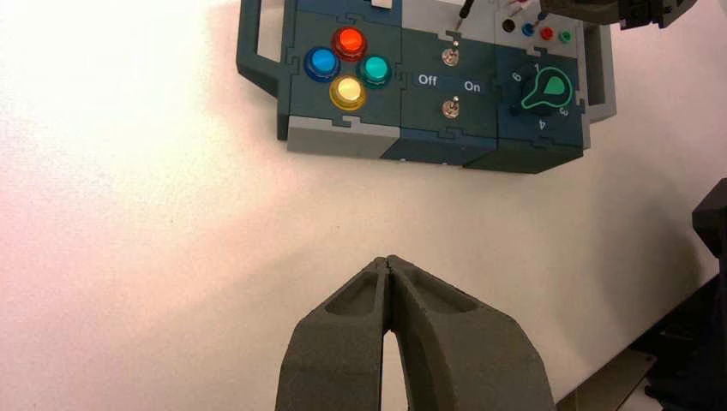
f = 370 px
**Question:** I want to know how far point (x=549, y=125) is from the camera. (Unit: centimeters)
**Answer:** Around 37.4 cm.

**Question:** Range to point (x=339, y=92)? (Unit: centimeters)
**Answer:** Around 32.0 cm.

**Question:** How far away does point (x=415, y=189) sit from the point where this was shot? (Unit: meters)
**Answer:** Around 0.424 m.

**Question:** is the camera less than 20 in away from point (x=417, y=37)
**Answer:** Yes.

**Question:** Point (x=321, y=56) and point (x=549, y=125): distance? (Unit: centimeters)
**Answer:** Around 23.5 cm.

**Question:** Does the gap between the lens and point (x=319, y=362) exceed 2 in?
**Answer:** Yes.

